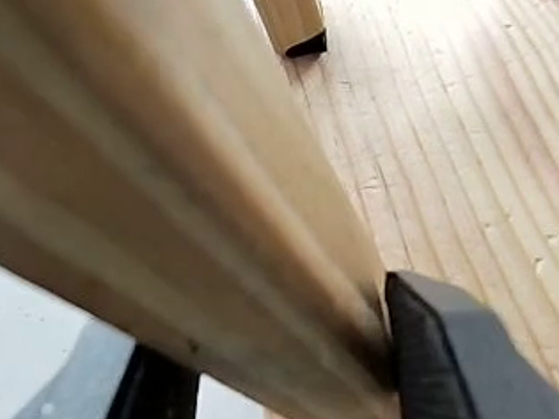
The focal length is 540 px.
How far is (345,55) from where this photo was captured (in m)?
0.184

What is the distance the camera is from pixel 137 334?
0.203 feet

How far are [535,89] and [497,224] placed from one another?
0.053 m

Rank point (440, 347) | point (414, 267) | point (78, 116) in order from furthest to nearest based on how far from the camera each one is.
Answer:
1. point (414, 267)
2. point (440, 347)
3. point (78, 116)

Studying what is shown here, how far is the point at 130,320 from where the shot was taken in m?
0.061

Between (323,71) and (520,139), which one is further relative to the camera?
(323,71)

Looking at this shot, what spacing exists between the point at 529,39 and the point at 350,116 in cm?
6.8

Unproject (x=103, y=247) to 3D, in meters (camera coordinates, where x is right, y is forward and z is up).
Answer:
(-0.017, 0.054, -0.004)

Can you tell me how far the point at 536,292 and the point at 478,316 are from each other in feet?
0.188

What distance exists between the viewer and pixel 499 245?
128 mm

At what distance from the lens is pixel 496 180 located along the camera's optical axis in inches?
5.51

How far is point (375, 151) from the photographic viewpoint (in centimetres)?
15.3

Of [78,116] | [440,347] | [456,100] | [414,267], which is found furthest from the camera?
[456,100]

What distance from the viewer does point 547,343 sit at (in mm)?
110

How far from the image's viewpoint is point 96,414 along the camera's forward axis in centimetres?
6.0

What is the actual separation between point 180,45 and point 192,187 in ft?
0.043

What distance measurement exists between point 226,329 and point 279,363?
0.012 meters

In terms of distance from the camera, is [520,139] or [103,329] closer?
[103,329]

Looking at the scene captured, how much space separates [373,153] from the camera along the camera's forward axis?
0.152 m

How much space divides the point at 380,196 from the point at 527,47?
7.9 centimetres

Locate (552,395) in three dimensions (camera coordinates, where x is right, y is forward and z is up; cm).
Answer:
(3.1, 5.8, -2.1)

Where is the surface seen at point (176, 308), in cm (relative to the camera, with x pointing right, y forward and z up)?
(-1.1, 6.0, -1.1)

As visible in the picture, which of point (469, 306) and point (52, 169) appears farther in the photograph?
point (469, 306)
